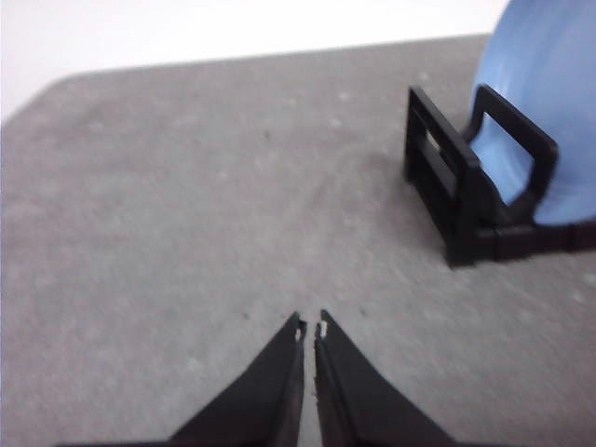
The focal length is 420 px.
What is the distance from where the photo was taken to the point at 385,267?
294 mm

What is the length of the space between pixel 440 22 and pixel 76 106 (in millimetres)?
561

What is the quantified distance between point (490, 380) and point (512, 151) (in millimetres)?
190

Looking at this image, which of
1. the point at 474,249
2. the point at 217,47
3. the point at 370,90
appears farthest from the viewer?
the point at 217,47

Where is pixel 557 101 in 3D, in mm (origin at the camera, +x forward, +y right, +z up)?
(309, 180, 88)

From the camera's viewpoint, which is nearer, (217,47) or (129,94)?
(129,94)

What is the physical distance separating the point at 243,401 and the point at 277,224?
0.879 ft

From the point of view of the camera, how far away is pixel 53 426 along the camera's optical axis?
0.731 feet

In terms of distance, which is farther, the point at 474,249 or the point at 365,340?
the point at 474,249

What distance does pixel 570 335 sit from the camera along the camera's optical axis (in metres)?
0.24

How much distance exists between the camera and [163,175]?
0.42m

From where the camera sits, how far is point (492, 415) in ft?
0.68

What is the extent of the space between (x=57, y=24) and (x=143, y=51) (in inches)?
5.19

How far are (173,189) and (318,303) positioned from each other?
20.3 cm

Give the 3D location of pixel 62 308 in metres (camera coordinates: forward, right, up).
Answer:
(0.291, -0.169, -0.059)

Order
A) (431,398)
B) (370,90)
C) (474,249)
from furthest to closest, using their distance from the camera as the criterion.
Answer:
1. (370,90)
2. (474,249)
3. (431,398)

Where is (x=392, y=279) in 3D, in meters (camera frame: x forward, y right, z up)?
(0.284, 0.055, -0.038)

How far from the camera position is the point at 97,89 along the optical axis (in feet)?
2.12

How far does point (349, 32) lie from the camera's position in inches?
26.78

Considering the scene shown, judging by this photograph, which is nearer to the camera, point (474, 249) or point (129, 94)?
point (474, 249)

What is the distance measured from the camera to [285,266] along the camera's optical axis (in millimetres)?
302

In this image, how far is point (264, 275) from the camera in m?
0.30

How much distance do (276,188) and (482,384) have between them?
235 mm
